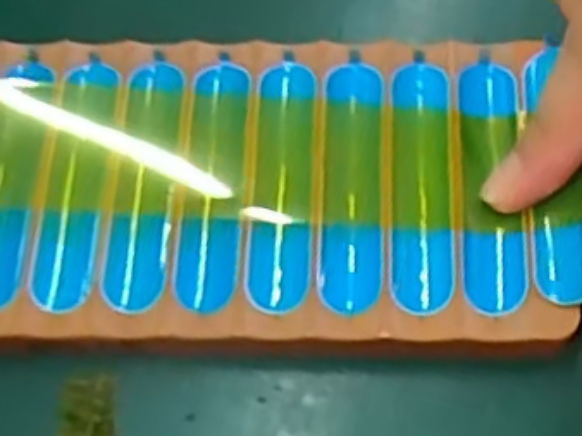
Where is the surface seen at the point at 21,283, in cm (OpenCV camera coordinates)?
(-5.9, 1.4, 22.8)

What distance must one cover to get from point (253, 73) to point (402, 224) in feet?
0.177

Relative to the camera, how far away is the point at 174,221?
0.223m

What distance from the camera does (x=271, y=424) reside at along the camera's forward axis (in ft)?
0.730

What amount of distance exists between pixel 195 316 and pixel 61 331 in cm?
2.9

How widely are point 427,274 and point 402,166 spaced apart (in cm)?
2.6

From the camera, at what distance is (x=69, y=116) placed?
0.233 meters

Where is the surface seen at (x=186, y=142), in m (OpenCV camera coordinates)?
(-0.023, -0.017, 0.226)

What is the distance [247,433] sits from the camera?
222mm

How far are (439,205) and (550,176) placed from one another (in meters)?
0.025

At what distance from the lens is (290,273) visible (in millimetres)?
222

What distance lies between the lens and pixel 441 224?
22.2 cm

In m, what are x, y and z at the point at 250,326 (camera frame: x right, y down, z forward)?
(-0.008, 0.023, 0.218)

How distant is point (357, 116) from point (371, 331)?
5.0cm

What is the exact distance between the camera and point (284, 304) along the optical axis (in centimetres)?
22.0

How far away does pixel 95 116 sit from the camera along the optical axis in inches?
9.15

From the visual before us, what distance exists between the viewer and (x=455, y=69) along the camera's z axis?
0.781ft
